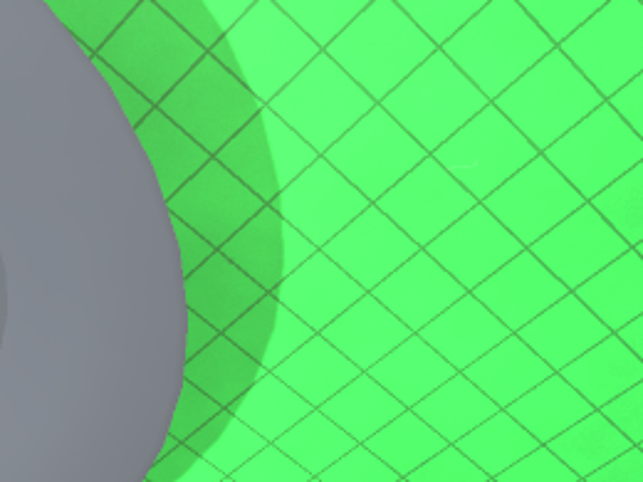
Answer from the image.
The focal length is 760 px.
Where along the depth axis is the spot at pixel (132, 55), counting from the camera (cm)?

19.5 centimetres

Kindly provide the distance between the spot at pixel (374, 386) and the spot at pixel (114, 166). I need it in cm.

11.6 centimetres

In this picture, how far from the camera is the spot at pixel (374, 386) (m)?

0.254 metres

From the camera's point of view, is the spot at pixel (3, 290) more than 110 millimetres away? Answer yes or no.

yes

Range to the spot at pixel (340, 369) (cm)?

25.0 centimetres

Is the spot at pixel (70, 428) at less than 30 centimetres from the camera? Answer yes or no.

yes

